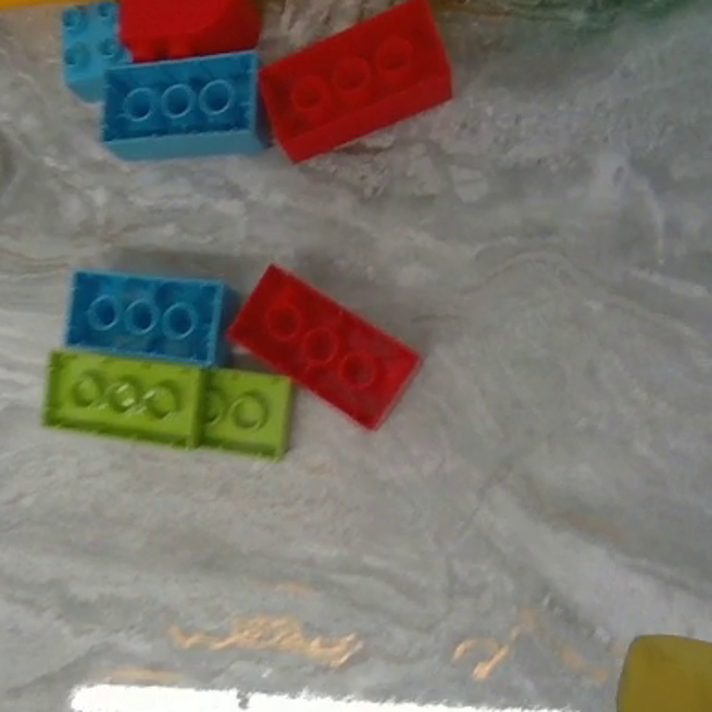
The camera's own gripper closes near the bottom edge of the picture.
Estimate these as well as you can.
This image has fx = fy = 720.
Looking at the image, does the blue brick seen at (x=191, y=107) sit to the right of the end effector? Return JSON. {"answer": false}
How far off is the red lego seen at (x=289, y=323) from the hand's fingertips (centimetres)? Return JSON. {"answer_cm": 17.8}
would 10 centimetres of forward travel leave the gripper short of the blue brick seen at (x=191, y=107)
Return JSON. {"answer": true}
vertical gripper-frame offset to the blue brick seen at (x=191, y=107) (centimetres)? Return JSON. Positive means up. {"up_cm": 5.9}
